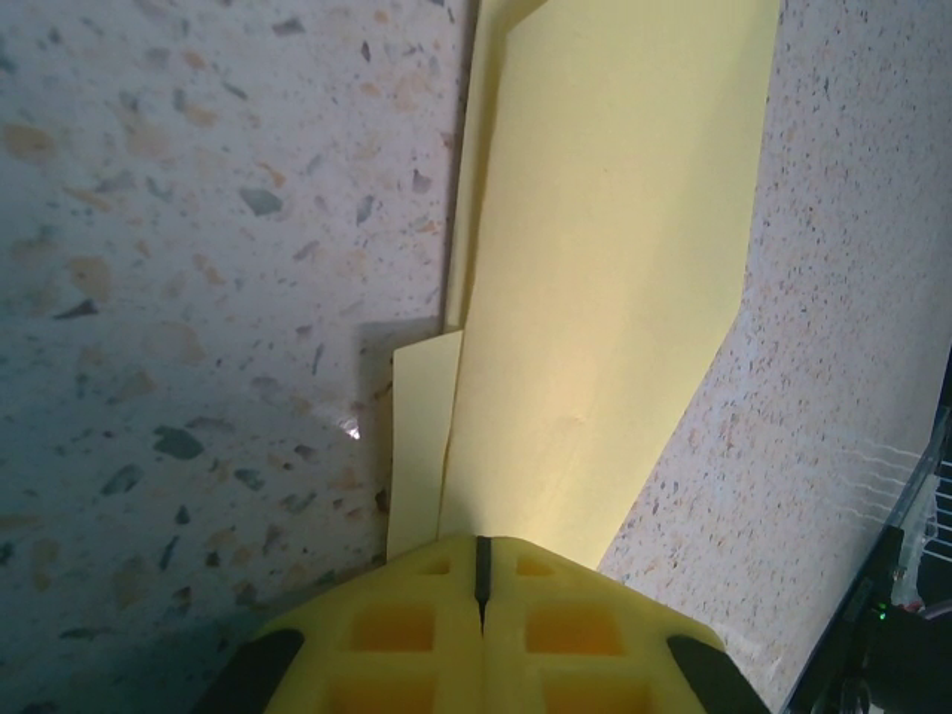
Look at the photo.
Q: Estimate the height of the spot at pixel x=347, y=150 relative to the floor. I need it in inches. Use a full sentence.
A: The spot at pixel x=347, y=150 is 0.0 inches above the floor.
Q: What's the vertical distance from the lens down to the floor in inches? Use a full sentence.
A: The lens's height over the floor is 2.4 inches.
